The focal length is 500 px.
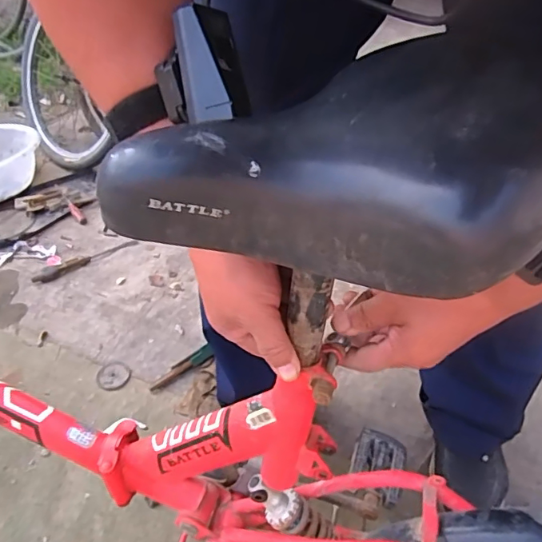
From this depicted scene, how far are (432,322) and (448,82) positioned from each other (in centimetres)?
17.0

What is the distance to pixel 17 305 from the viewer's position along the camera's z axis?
3.166 feet

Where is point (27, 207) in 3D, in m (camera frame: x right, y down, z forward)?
(-0.603, -0.155, 1.244)

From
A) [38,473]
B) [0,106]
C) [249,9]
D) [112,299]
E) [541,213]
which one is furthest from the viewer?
[0,106]

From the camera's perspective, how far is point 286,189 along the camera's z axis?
24.5 cm

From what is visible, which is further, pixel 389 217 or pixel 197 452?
pixel 197 452

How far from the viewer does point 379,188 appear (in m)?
0.228

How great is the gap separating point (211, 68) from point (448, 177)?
0.152 m

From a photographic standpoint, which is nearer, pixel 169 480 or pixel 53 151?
pixel 169 480

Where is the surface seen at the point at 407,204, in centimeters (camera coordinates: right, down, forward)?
(5.9, -2.8, 22.1)

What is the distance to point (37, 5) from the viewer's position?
0.295 m

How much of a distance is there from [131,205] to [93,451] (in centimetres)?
38.6

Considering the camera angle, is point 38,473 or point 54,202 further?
point 54,202

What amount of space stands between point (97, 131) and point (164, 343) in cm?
73.5

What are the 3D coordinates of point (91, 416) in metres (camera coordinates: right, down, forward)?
(-0.296, 0.241, 0.806)

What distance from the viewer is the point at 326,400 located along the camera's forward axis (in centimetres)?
35.8

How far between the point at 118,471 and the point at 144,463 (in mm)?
38

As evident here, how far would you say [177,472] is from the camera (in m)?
0.506

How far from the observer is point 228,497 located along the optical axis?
580 mm

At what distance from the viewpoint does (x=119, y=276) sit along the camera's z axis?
1.054 m

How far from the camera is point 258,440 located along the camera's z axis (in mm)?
436

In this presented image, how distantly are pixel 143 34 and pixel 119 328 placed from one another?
29.00 inches

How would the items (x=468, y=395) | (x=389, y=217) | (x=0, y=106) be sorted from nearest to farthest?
(x=389, y=217), (x=468, y=395), (x=0, y=106)
